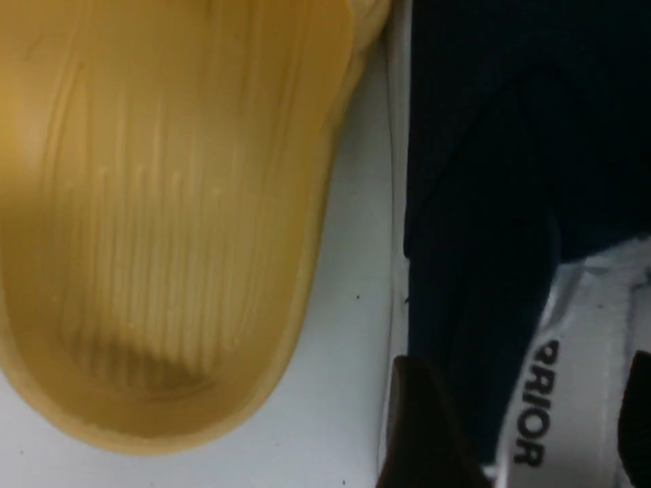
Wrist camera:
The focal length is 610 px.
Question: How far into the scene is the spot at (166, 80), counting from the camera in centimeters?
Answer: 14.8 cm

Question: How much distance separates the camera from the spot at (293, 429) in centimeters?
Answer: 18.2 cm

Question: How far away from the viewer does the spot at (236, 251) sit in centimeters?
Answer: 15.4 cm

Question: In this photo, does the spot at (58, 266) lie less than 28 cm from the point the shot was taken from? (yes/no)
Answer: yes

Question: If I'm looking through this camera, how far away is the spot at (500, 78) in centimeters?
Answer: 13.7 cm

Question: More than 20 cm between the camera and the spot at (66, 285)? (yes/no)
Answer: no

Question: What's the spatial distance between the spot at (57, 228) and the spot at (66, 285) in centimeters?
Answer: 1.4 cm

